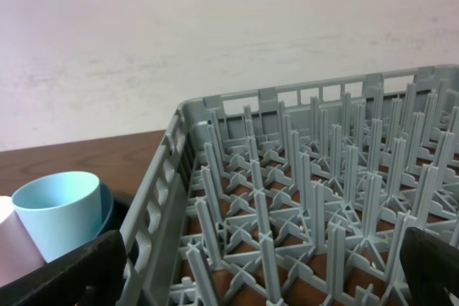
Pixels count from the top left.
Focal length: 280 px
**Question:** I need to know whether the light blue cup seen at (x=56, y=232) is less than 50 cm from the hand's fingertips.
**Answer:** yes

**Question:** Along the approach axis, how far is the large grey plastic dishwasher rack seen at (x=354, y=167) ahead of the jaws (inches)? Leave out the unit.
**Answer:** 8.4

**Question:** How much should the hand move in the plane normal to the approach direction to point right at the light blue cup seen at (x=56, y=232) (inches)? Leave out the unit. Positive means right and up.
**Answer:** [-7.9, -4.4]

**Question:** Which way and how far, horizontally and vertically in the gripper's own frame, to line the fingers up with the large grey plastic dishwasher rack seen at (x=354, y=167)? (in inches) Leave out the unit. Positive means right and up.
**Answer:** [+4.2, -3.0]

